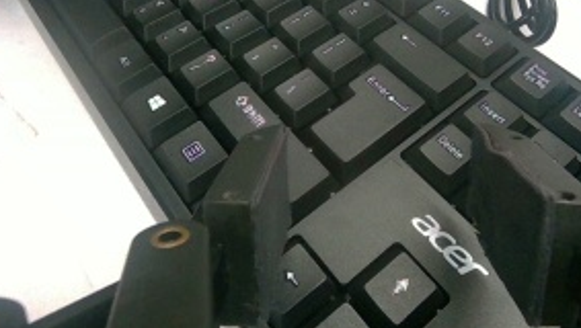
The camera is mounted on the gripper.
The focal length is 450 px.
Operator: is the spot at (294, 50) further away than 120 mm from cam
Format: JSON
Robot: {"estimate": true}
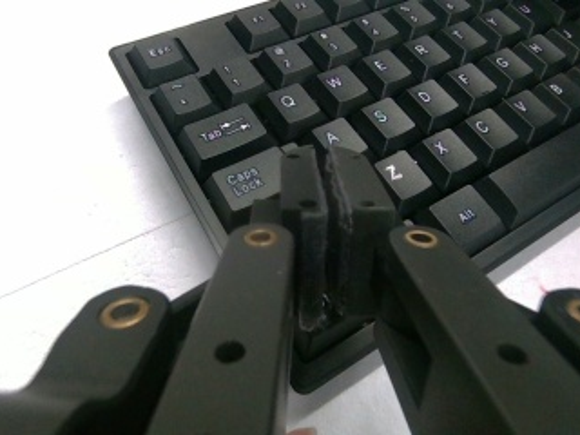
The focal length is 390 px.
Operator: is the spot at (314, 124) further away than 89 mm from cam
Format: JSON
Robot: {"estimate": true}
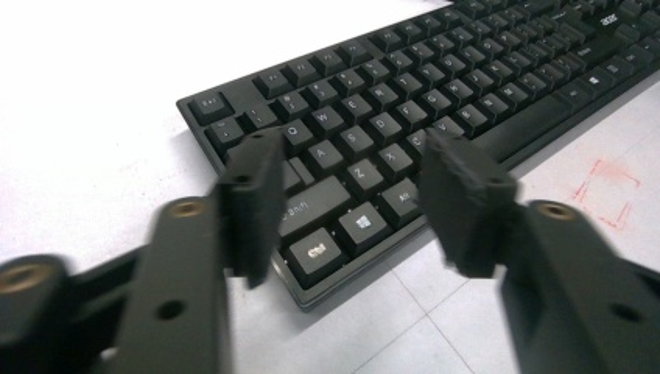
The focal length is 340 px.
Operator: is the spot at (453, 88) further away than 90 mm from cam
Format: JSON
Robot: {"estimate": true}
